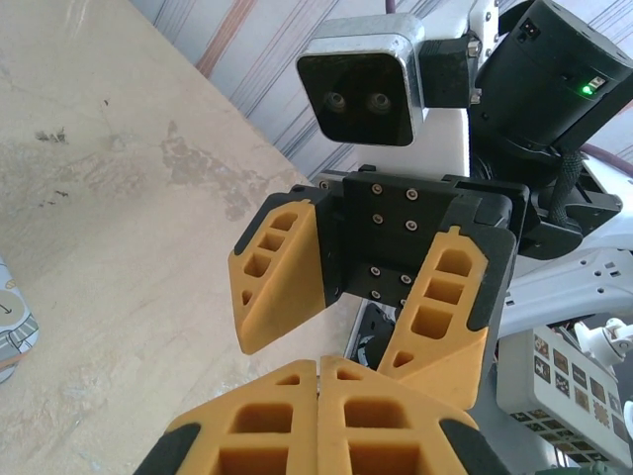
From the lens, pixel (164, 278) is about 41.1 centimetres away.
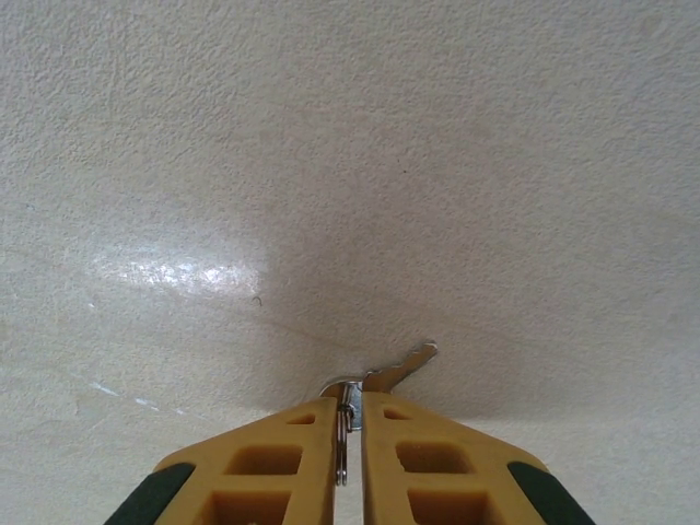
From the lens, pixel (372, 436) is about 7.2 centimetres away.
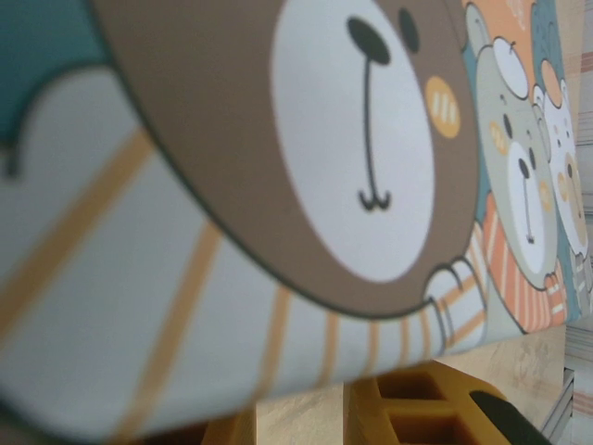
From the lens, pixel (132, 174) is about 3.7 centimetres away.
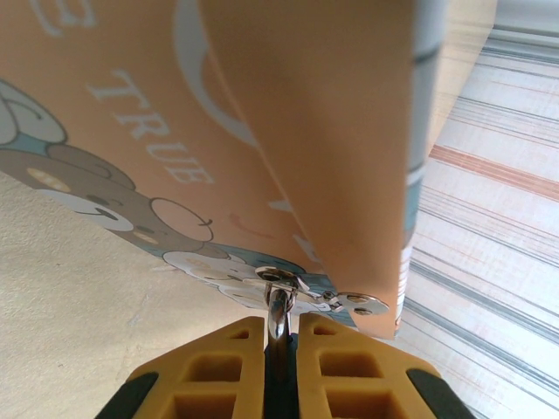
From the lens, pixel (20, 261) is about 12.1 centimetres away.
